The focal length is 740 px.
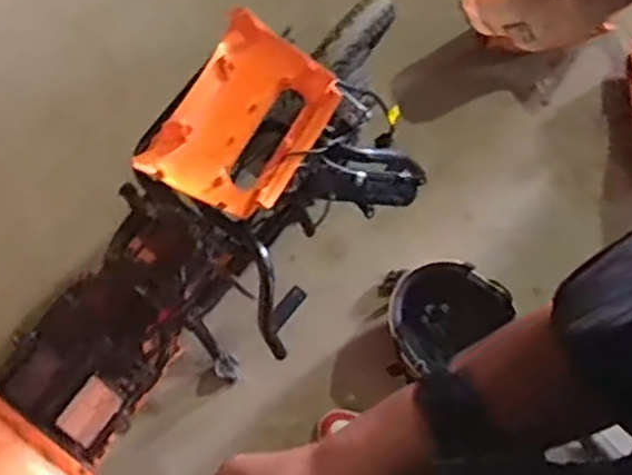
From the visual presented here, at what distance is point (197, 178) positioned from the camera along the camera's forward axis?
926 millimetres

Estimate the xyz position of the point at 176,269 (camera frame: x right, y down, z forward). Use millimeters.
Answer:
(-251, 56, 1320)

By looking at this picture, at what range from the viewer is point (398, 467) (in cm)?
50.6

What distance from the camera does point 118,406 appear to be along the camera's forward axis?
1228mm

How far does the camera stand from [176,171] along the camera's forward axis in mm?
915

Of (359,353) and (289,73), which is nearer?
(289,73)

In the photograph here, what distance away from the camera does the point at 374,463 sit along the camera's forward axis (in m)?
0.507

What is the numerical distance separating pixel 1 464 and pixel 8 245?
1.599 ft

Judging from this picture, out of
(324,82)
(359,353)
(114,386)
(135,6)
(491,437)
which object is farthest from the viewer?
(135,6)

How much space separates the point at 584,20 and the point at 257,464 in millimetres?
1450

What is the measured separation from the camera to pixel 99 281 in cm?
123.1

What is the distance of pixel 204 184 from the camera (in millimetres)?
927

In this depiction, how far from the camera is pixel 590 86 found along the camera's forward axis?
1627 millimetres

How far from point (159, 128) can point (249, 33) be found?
0.172m

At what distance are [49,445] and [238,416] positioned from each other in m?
0.388

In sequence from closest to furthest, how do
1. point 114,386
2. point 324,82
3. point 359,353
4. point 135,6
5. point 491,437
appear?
point 491,437
point 324,82
point 114,386
point 359,353
point 135,6

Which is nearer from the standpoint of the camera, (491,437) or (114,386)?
(491,437)

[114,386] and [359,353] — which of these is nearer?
[114,386]

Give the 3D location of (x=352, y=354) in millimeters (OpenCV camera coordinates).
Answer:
(68, 223, 1485)

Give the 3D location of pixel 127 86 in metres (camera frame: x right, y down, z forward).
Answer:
(-0.489, -0.392, 1.855)

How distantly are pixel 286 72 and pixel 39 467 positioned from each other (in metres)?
0.692

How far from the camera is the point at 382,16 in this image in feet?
4.111

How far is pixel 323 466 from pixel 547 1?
141.2 cm
